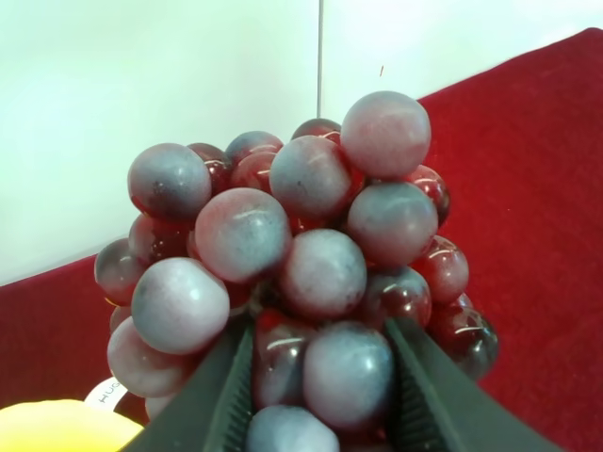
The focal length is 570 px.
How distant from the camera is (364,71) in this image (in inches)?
21.97

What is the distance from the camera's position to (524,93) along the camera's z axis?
62.1 cm

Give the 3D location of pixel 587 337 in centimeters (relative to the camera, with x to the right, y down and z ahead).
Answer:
(20.6, 8.0, 42.2)

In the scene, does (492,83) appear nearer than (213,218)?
No

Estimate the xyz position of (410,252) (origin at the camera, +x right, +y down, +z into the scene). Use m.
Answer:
(0.021, 0.005, 0.115)

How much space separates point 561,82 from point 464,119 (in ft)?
0.434

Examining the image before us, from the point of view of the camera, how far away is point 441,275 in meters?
0.126

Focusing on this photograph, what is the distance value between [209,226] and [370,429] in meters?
0.046

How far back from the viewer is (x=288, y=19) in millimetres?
478

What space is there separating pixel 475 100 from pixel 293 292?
557 millimetres

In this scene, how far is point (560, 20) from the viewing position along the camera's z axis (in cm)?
66.2

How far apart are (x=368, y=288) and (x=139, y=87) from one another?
373 mm

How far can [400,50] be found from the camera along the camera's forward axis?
1.856ft

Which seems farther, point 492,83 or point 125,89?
point 492,83

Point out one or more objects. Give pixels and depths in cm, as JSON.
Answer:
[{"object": "grapes", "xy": [301, 253], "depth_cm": 11.0}]

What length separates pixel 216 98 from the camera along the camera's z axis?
486mm

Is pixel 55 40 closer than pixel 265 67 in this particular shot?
Yes

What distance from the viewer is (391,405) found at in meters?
0.100
